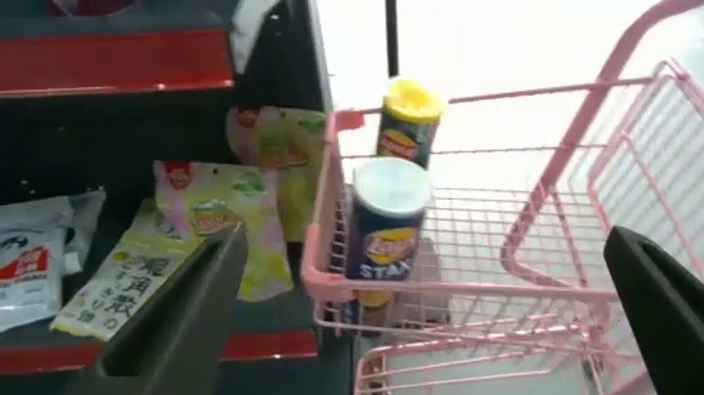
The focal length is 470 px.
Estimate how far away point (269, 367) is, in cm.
104.5
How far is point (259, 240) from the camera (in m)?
0.62
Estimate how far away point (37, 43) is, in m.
0.34
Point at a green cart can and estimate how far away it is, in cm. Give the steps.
Pixel: (409, 121)
Endpoints: (382, 114), (436, 127)
Apparent size = sqrt((436 - 382)^2 + (127 - 114)^2) = 56 px
Actual size ≈ 5.8 cm
Distance from the camera = focal length * actual size / apparent size = 470 * 5.8 / 56 = 48.7 cm
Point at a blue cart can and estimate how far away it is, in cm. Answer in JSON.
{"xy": [389, 214], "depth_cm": 38.2}
